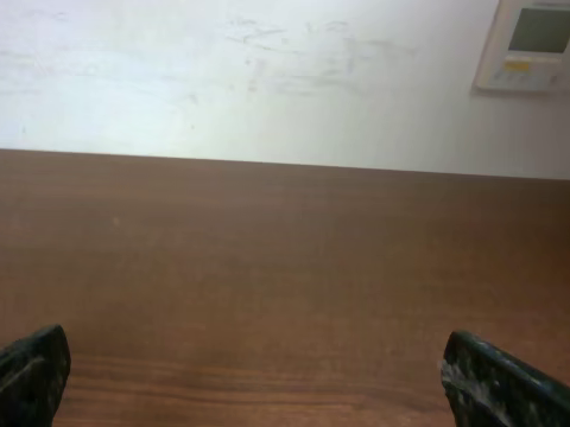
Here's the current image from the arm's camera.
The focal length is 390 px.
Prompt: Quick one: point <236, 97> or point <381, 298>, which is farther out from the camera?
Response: Point <236, 97>.

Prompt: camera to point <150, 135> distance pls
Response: 0.59m.

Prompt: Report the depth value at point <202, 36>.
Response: 0.53m.

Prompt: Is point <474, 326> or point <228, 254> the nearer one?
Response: Point <474, 326>.

